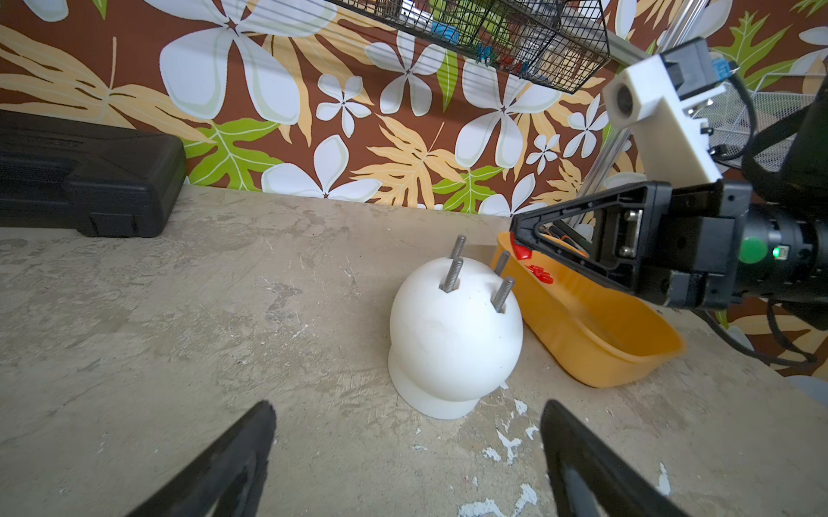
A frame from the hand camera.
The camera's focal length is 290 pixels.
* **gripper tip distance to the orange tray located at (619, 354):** 29.6 centimeters.
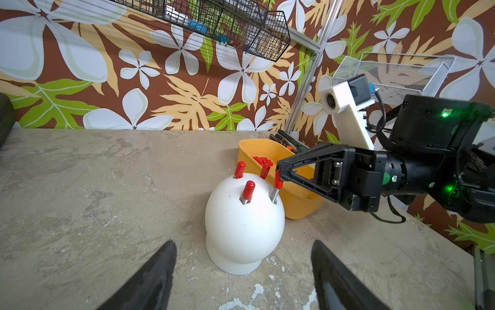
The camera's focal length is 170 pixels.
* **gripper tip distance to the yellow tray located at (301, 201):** 26.5 centimeters.
